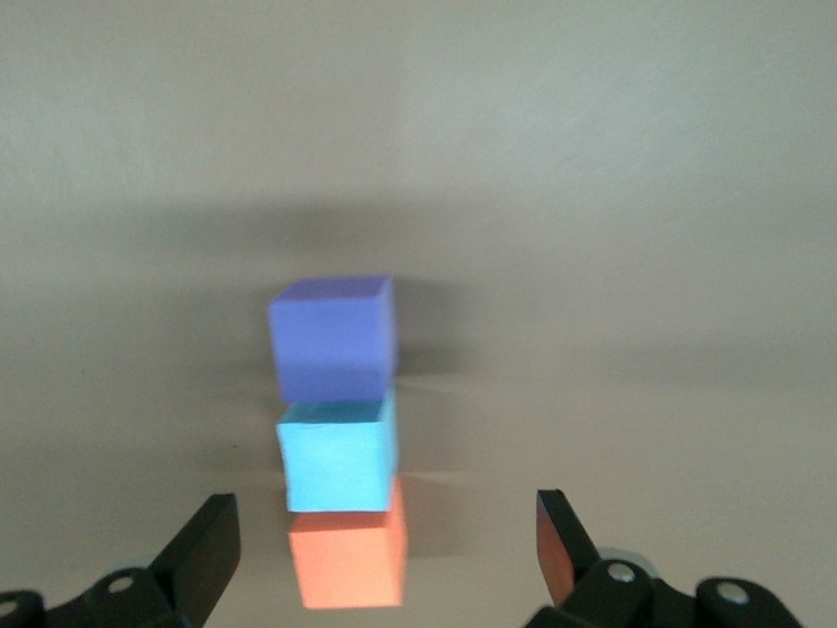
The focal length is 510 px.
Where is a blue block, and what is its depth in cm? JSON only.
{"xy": [332, 326], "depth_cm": 26.1}
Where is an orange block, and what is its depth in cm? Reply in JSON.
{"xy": [349, 555], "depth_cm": 30.9}
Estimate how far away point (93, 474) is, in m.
0.37
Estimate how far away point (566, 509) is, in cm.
13.4
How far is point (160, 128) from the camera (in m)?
0.30
